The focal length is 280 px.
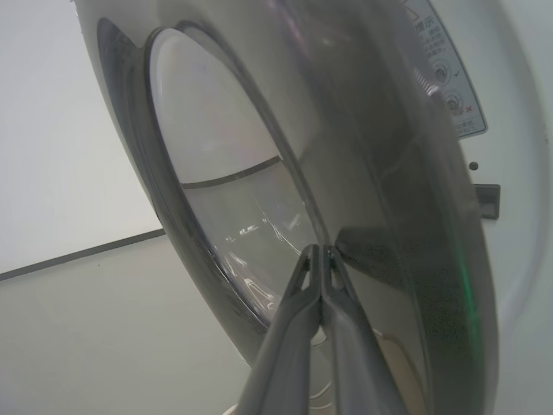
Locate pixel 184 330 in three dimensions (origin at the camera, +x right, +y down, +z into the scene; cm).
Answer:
(-26.0, 34.9, 82.4)

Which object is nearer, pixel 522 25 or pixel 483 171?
pixel 522 25

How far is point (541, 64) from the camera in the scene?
86 mm

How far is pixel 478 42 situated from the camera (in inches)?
4.10

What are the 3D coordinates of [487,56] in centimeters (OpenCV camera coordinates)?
(8.6, -6.2, 10.3)

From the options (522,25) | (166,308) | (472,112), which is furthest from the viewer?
(166,308)

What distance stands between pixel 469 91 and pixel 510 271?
97 mm

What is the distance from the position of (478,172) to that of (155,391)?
0.792 m

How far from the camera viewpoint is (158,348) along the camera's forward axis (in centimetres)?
79.8

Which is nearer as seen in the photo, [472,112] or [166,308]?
[472,112]

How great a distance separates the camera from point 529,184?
11.0 centimetres

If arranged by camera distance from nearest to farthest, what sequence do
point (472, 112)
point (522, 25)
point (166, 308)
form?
point (522, 25), point (472, 112), point (166, 308)

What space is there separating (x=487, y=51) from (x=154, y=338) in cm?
95.8

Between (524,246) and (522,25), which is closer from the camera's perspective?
(522,25)

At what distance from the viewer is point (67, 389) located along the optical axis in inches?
28.96

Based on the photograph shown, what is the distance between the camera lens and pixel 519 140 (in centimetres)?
10.7

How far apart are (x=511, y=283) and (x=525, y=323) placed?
21 mm

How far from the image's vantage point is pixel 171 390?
65.7 centimetres

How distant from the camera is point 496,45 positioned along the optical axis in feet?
0.318

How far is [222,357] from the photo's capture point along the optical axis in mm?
698

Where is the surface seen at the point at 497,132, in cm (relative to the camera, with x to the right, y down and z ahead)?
(10.1, -3.4, 11.6)

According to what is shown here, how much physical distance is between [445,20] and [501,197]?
8.8 centimetres

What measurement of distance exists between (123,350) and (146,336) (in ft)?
0.212
